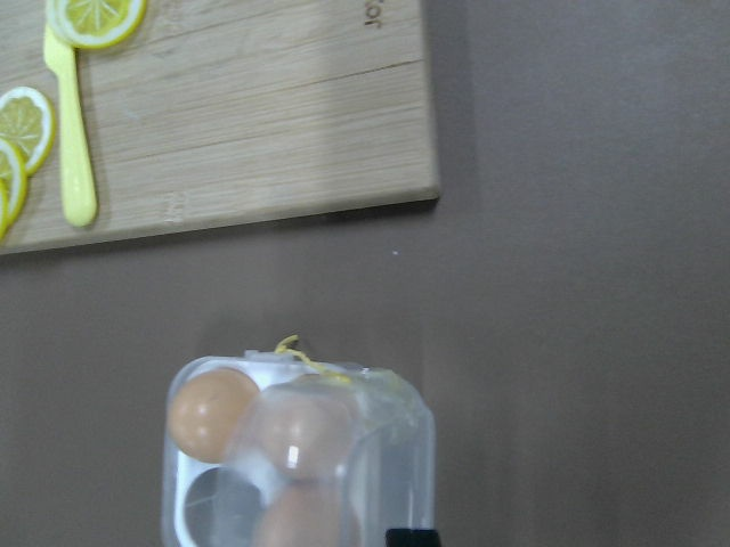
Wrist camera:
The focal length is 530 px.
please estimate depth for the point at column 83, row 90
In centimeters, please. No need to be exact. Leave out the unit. 32
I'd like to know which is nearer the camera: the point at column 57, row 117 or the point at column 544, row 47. point at column 544, row 47
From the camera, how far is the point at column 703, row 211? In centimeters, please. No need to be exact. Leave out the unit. 23
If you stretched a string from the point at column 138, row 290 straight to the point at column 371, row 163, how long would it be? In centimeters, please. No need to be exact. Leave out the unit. 16
